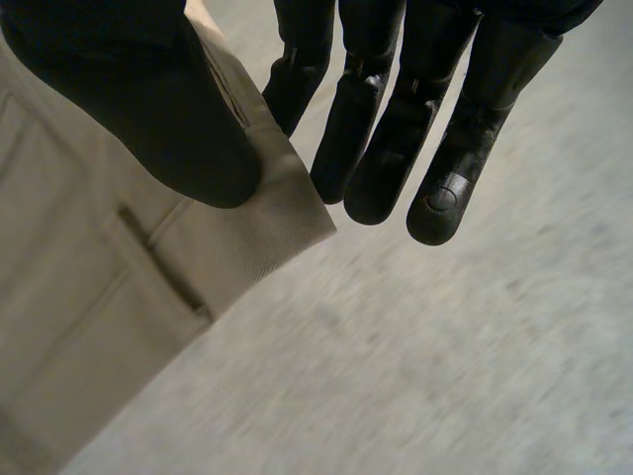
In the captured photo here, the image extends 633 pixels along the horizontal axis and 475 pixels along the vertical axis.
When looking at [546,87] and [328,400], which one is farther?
[546,87]

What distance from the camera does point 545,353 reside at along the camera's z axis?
2.025ft

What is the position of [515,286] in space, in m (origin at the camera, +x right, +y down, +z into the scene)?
(0.337, 0.087, 0.644)

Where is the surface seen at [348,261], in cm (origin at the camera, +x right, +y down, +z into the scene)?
(5.6, 4.3, 61.9)

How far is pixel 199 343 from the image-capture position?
0.556 m

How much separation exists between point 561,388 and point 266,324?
471 mm

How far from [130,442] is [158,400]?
0.061 meters

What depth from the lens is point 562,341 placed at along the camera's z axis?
62.6 cm

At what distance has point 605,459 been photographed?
1.907 feet

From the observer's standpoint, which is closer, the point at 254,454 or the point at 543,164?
the point at 254,454

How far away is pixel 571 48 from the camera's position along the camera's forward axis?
805 mm

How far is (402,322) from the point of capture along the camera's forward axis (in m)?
0.602

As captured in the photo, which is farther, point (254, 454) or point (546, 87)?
point (546, 87)

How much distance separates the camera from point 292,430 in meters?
0.538

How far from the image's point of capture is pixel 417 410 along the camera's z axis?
567 mm

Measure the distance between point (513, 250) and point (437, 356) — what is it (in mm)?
231

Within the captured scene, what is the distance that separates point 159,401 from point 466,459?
1.450 ft

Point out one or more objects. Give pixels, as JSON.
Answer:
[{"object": "shorts", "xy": [120, 298]}]
